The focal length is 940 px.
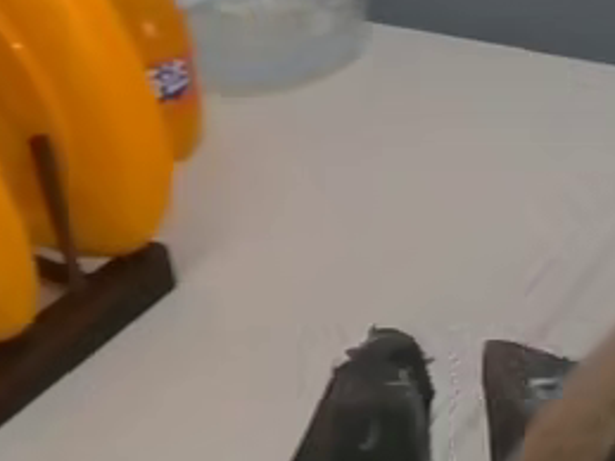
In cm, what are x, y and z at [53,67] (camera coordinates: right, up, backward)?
(-9.6, 6.1, -36.9)

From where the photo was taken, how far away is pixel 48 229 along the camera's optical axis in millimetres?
458

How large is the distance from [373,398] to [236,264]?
41.2cm

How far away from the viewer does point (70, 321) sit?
424 mm

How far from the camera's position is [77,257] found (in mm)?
449

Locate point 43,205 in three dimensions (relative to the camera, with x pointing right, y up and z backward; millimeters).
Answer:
(-121, 10, -444)

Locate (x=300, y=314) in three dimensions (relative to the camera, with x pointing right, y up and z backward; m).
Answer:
(-0.003, -0.040, -0.441)

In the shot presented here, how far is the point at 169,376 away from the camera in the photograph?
0.413 m

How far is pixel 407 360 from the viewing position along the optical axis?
83 mm

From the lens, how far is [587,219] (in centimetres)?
48.7

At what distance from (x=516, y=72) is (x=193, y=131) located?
23.3 cm

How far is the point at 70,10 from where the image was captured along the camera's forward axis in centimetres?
35.6

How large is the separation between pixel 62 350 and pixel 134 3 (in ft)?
0.743

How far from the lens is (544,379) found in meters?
0.078

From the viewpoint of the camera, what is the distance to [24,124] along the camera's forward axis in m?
0.405
